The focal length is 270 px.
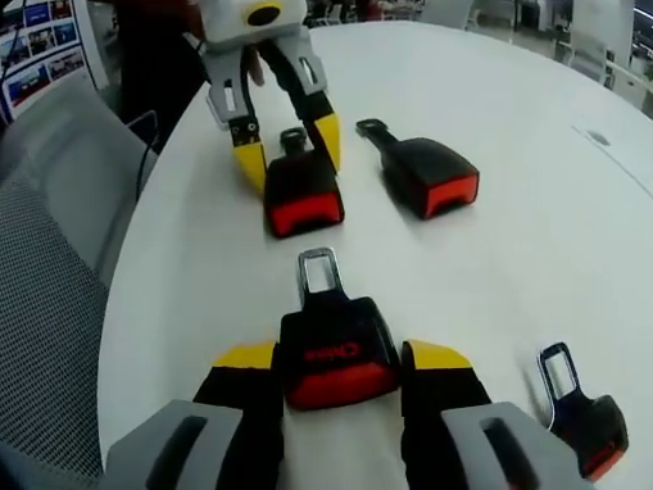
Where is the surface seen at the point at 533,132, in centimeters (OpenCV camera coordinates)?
(26.3, -13.8, 24.9)

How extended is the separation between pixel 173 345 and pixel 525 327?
20.7 centimetres

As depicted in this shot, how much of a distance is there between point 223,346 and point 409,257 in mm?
123

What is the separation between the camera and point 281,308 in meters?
0.152

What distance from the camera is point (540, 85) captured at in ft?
1.217

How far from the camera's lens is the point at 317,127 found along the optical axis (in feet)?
0.671

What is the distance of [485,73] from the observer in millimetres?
403

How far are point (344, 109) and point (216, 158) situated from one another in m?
0.174

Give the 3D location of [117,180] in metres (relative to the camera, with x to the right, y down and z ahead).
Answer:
(-0.268, -0.077, 0.264)

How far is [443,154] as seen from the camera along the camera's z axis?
0.578 feet

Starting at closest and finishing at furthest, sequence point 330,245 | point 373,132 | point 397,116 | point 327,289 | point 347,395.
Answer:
point 347,395
point 327,289
point 330,245
point 373,132
point 397,116

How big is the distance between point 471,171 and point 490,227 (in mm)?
43

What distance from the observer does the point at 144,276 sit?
0.592 ft

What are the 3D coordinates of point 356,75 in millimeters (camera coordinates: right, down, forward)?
(54, -315, 432)

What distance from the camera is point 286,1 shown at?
120 millimetres

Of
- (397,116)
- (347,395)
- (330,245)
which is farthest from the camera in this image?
(397,116)

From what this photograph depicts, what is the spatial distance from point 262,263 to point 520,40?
515.7 centimetres

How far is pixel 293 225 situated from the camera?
178 millimetres

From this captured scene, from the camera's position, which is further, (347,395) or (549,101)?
(549,101)

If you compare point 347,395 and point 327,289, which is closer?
point 347,395

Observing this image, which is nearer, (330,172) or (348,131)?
(330,172)

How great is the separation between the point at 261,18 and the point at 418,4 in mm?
4675

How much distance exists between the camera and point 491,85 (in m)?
0.359
